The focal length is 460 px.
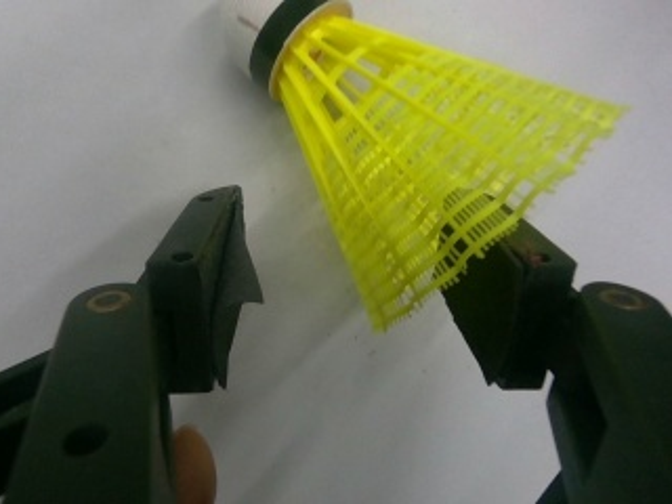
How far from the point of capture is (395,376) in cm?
12.6

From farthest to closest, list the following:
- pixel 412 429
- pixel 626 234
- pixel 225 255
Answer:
pixel 626 234, pixel 412 429, pixel 225 255

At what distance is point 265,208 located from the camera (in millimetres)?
116

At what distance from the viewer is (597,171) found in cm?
14.5

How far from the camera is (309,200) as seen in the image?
0.392 ft

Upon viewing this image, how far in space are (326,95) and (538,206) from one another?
8.0 centimetres

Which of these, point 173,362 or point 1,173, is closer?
point 173,362

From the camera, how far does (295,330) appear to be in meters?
0.12

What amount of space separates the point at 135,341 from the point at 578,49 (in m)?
0.15

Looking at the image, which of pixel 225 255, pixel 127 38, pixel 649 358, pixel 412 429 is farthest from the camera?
pixel 412 429

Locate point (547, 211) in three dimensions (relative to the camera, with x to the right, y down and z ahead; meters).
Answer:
(0.064, -0.012, 0.140)

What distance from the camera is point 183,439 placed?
4.09 inches

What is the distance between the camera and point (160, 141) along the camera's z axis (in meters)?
0.11

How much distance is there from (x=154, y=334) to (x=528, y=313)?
0.195ft

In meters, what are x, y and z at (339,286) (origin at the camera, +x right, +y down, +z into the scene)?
(0.001, 0.009, 0.121)

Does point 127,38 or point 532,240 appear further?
point 127,38

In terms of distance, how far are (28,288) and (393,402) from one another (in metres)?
0.10

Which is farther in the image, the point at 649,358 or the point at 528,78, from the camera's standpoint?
the point at 528,78

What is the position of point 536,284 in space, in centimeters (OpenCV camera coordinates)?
(3.2, 0.5, 7.5)

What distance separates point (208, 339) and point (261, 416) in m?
0.05

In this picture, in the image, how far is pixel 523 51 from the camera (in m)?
0.14

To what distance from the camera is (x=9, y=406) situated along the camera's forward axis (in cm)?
6.3

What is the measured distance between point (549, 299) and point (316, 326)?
0.198ft
